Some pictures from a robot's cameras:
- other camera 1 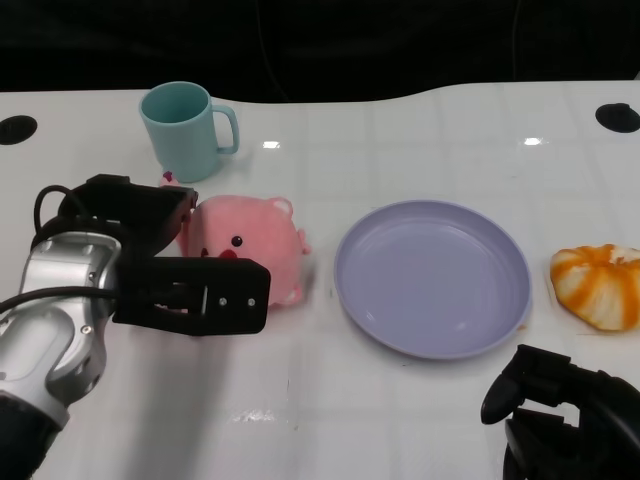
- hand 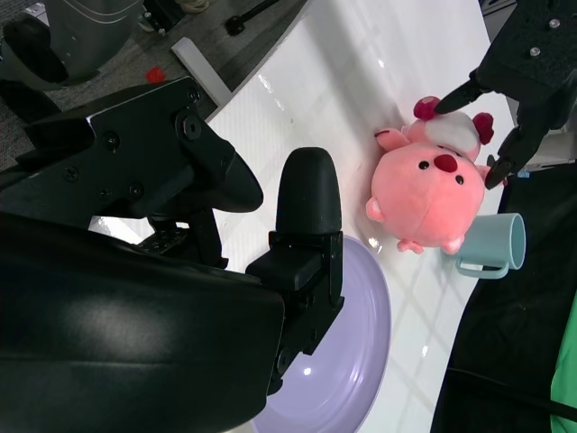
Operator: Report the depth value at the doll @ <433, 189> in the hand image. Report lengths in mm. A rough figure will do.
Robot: 368 millimeters.
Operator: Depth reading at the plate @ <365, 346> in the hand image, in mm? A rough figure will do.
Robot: 408 millimeters.
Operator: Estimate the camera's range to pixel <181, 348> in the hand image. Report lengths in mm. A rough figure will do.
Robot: 64 millimeters.
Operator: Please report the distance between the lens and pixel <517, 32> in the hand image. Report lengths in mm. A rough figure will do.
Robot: 235 millimeters.
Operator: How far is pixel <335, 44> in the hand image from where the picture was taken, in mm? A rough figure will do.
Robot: 388 millimeters.
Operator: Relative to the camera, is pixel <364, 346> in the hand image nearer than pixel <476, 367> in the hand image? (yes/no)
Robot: Yes.
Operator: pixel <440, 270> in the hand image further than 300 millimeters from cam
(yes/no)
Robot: Yes.
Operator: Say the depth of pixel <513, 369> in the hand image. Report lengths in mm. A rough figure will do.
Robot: 849 millimeters.
